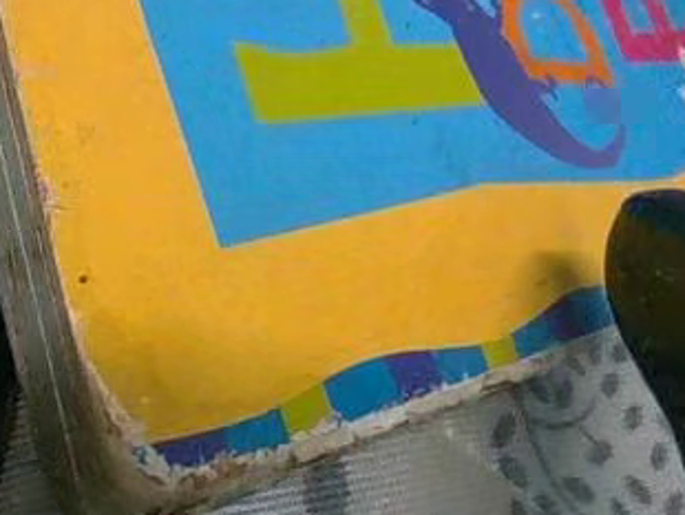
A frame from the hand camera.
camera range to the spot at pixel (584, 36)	13.9 cm
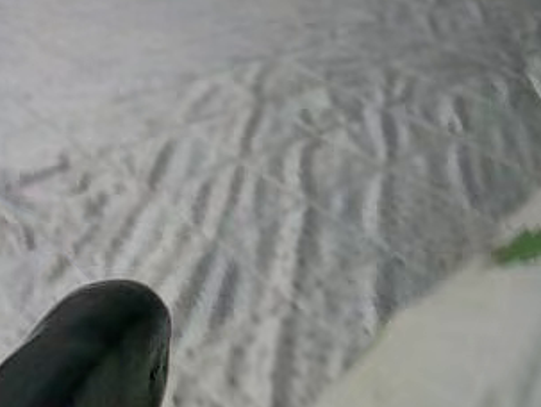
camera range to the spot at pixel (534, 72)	87.6 cm
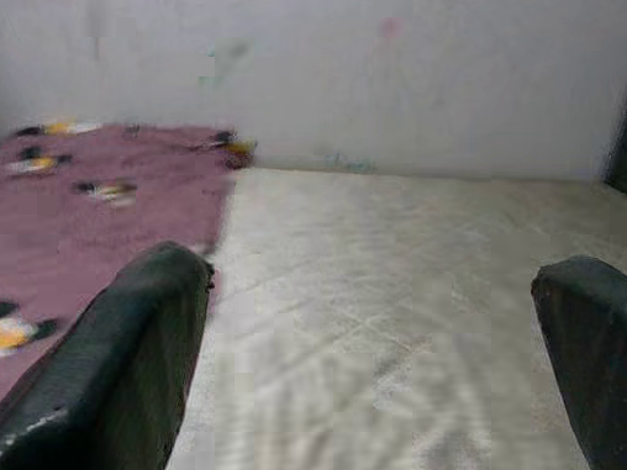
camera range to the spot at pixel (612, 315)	7.4 cm
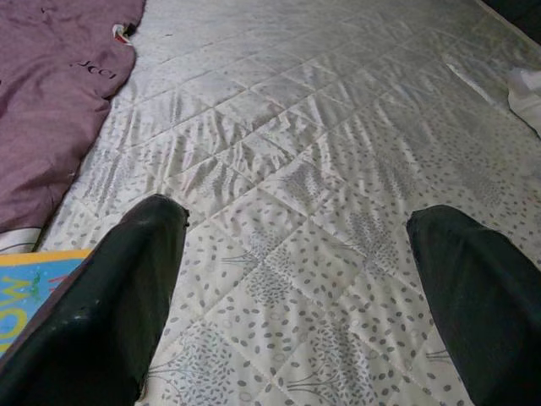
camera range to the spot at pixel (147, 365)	7.7 cm
